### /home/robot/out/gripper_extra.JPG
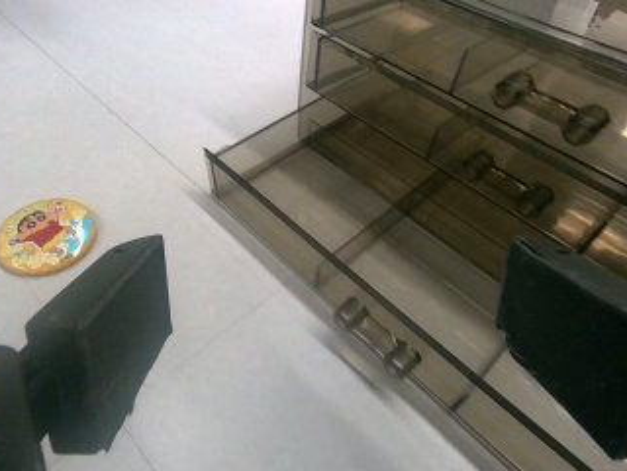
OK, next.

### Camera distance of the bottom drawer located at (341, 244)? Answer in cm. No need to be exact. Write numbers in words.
Twenty-one centimetres.

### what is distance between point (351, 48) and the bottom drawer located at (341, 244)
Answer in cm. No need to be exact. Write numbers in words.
Nine centimetres.

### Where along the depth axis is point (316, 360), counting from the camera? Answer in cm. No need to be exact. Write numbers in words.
Seventeen centimetres.

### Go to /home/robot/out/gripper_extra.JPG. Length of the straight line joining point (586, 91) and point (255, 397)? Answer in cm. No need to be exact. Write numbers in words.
Fifteen centimetres.

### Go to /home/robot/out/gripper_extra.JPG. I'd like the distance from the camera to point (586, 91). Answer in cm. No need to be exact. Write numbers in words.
Thirteen centimetres.

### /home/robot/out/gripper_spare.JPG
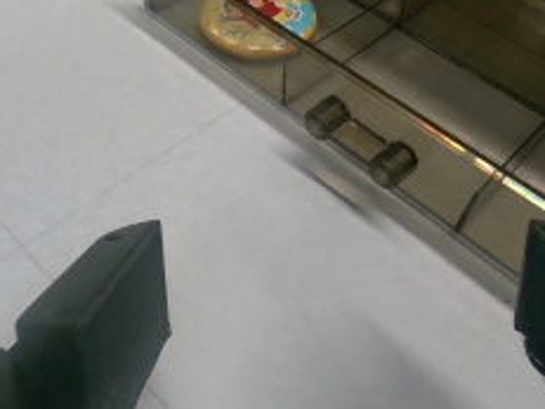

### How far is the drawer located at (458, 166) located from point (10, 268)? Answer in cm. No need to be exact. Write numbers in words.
Twelve centimetres.

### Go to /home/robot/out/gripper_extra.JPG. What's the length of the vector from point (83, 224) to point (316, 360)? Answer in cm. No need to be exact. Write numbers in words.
Twelve centimetres.

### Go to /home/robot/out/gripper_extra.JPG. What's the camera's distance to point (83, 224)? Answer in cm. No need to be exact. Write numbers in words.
Twenty centimetres.

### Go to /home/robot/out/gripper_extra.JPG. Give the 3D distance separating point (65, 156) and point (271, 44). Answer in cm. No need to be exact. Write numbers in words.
Eighteen centimetres.

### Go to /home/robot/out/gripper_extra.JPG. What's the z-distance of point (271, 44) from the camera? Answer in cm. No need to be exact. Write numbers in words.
Thirty-four centimetres.

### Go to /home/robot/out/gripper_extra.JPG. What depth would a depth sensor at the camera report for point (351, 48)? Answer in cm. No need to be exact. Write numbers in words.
Nineteen centimetres.

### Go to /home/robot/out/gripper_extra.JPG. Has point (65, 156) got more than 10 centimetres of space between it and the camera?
Yes.

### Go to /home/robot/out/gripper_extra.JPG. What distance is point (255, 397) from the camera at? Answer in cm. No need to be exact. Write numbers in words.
Sixteen centimetres.

